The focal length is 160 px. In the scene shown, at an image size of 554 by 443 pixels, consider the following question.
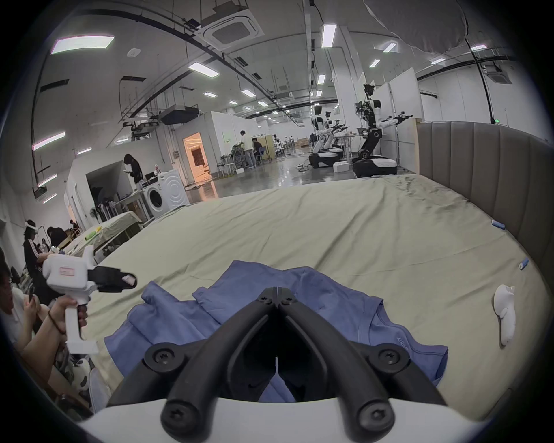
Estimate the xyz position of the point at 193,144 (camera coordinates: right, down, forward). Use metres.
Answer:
(-4.036, -3.756, 6.720)

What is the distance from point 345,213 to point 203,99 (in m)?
8.80

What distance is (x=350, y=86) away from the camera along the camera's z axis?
409.0 cm

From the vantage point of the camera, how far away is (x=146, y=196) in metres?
2.48

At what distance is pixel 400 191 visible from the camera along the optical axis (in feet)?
2.03

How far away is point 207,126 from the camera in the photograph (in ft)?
20.16

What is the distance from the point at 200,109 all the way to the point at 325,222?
8598 millimetres

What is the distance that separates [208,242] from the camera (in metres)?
0.56

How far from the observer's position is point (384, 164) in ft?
6.59

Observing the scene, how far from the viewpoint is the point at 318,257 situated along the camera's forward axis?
14.91 inches

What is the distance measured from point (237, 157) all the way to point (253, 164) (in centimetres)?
73.0

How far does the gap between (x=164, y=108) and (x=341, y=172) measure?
26.753 feet

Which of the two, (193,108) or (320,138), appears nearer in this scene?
(320,138)

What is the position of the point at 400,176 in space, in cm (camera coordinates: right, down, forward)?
(77.4, -28.8, 81.5)

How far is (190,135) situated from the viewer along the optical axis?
6400 millimetres

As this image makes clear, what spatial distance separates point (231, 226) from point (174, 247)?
0.26 meters

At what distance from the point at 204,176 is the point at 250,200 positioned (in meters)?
7.54

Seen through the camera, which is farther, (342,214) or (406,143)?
(406,143)

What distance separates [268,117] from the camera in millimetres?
6830

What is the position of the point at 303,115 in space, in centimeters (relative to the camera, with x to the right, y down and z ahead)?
(128.6, -500.7, 661.6)

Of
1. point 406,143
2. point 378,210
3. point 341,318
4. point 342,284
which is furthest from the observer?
point 406,143

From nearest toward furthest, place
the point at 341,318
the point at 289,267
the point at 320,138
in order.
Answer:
the point at 341,318, the point at 289,267, the point at 320,138

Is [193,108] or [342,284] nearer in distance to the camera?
[342,284]
